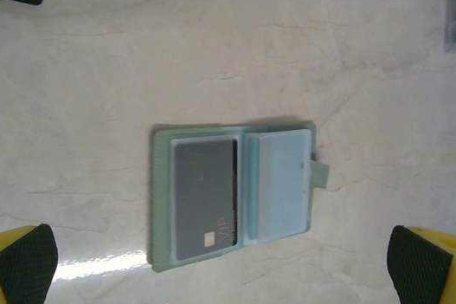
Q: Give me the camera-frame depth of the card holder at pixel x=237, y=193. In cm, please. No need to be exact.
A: 27 centimetres
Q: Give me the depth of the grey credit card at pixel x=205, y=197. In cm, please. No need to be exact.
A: 26 centimetres
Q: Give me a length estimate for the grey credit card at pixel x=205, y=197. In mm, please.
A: 88 millimetres
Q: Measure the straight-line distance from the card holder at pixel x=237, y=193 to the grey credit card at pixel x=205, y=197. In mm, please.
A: 29 millimetres
